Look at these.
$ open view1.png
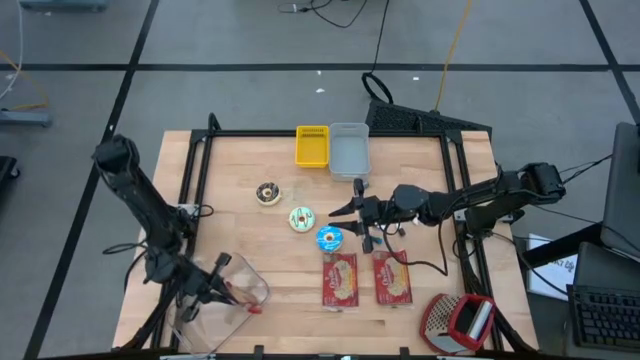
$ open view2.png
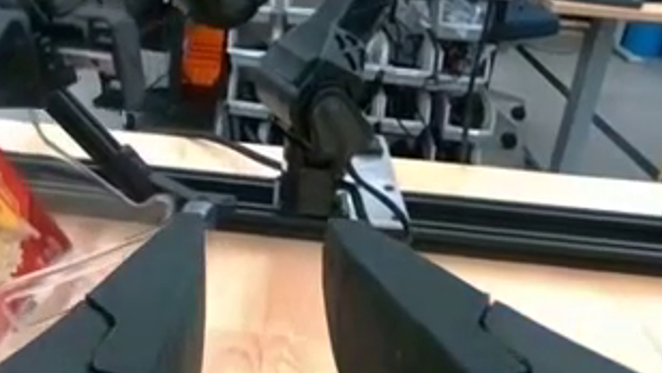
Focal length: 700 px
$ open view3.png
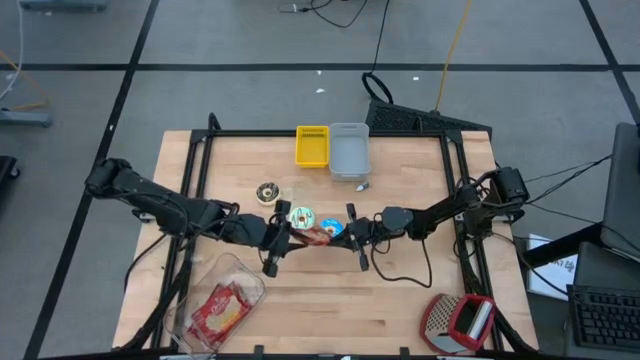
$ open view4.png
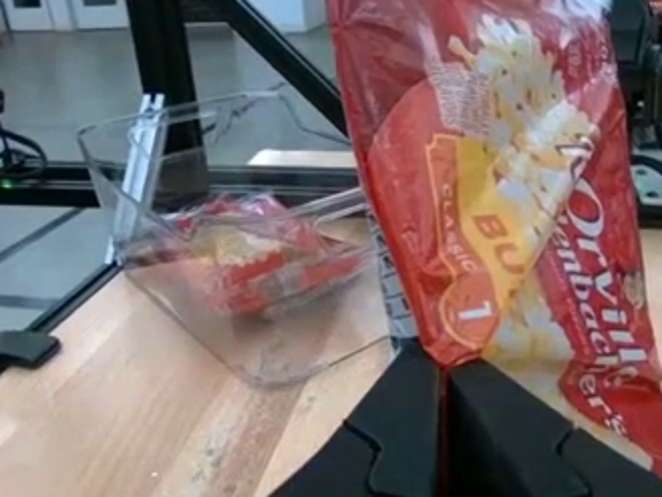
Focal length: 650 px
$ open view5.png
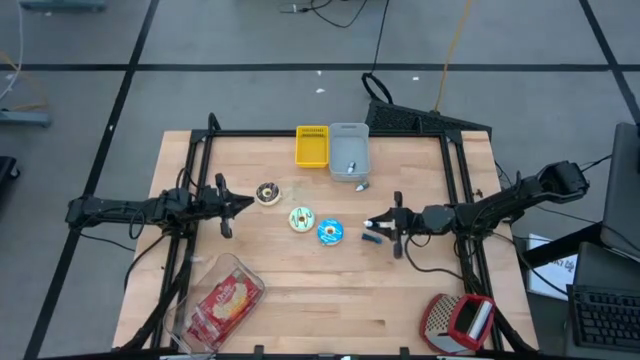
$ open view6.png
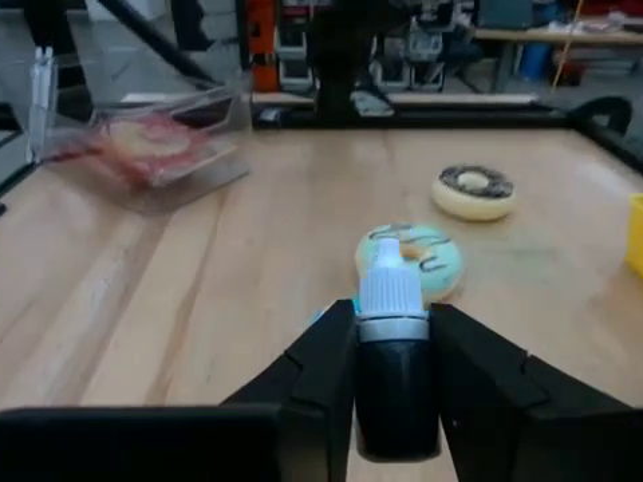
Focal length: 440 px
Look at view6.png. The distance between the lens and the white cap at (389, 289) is nine centimetres.
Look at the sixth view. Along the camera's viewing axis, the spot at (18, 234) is forty centimetres out.
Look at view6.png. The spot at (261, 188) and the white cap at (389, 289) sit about forty centimetres from each other.
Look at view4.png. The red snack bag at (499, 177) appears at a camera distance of twelve centimetres.
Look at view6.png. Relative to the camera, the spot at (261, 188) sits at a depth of forty-eight centimetres.
